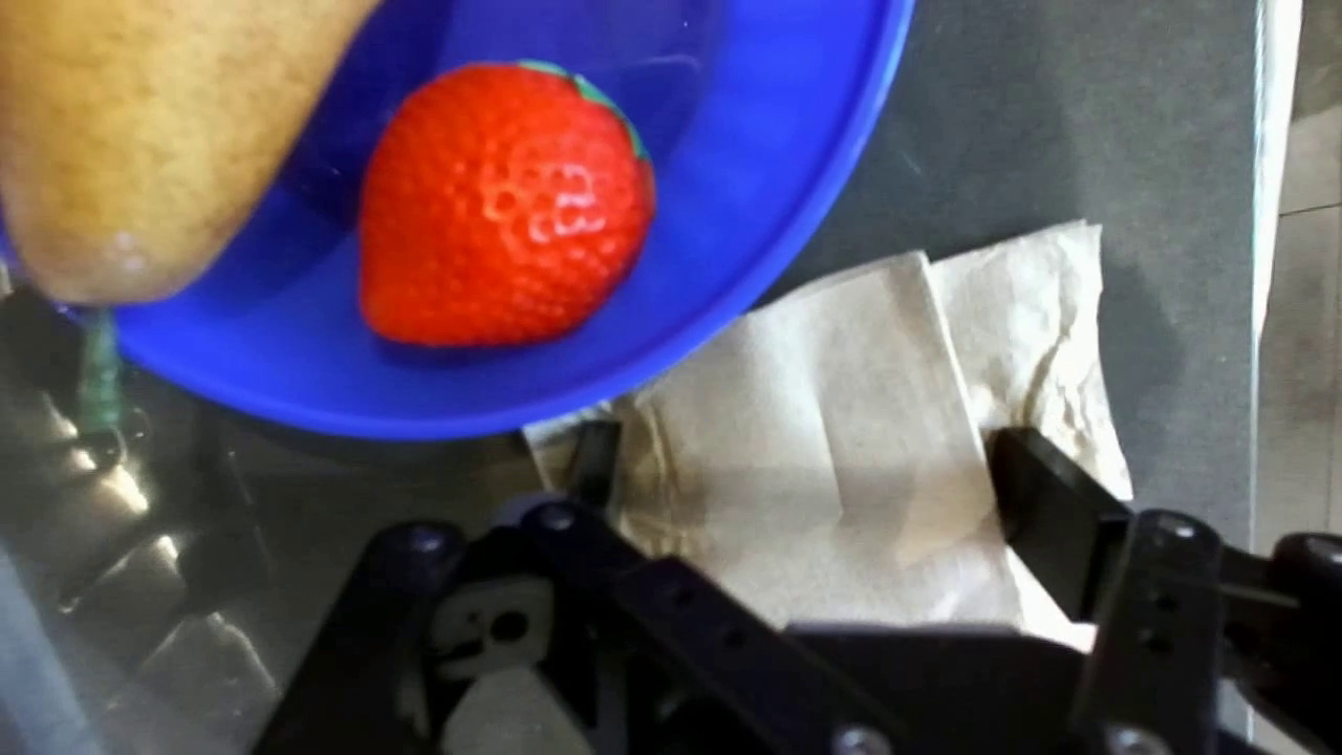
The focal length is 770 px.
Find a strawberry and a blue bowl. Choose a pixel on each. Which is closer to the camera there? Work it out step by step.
Strawberry: at (505, 213), depth ~ 10.3 cm
Blue bowl: at (748, 80), depth ~ 13.1 cm
Comparison: 10.3 < 13.1
Closer to the camera: strawberry
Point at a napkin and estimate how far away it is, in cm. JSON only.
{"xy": [803, 465], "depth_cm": 15.7}
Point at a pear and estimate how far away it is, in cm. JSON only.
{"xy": [160, 90], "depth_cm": 8.8}
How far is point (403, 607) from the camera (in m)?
0.095
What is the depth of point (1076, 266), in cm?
15.0
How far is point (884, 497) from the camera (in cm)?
15.9
